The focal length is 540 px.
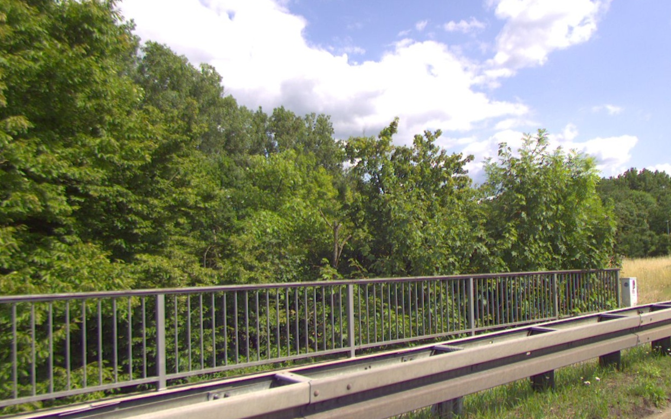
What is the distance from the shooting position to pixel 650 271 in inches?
1156

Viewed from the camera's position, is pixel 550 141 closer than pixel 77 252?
No

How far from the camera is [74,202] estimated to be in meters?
9.90

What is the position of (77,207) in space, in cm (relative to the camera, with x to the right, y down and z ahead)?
(-466, -3, 997)

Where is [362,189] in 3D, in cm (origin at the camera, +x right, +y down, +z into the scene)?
(82, -55, 1596)

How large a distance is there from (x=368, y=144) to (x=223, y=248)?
15.8 ft

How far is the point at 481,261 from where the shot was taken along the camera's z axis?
33.1 ft

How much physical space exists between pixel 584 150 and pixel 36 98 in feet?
33.2

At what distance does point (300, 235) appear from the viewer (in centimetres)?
1471

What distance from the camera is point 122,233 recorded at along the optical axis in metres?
10.7

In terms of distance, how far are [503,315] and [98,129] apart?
8.37 meters

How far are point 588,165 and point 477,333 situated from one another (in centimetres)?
392

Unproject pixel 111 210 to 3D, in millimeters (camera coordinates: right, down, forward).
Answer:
(-4955, 38, 12153)

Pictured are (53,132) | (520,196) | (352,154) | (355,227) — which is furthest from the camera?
(355,227)

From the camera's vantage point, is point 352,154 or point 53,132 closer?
point 53,132

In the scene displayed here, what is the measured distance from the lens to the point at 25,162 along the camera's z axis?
6.92 m

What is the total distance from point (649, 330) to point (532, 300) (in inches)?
195

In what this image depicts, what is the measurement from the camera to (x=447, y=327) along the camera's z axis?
9017 mm

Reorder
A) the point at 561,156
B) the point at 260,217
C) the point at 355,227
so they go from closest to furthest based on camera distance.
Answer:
the point at 561,156 → the point at 260,217 → the point at 355,227

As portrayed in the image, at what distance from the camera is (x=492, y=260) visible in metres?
9.77

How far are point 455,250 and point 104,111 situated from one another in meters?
6.80

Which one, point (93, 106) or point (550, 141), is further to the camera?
point (550, 141)

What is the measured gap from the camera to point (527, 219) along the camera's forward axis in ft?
33.0
